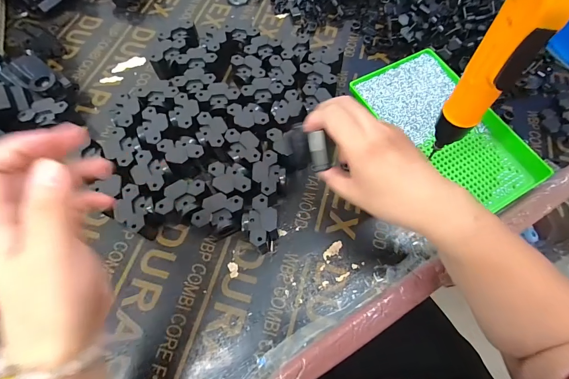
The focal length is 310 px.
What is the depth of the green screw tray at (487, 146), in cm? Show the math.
Opposite edges: (384, 66), (518, 199)
Actual size ≈ 26.0 cm
Apparent size = √((518 - 384)² + (199 - 66)²) = 189 px
Distance from the camera = focal length · actual size / apparent size = 310 · 26.0 / 189 = 42.6 cm
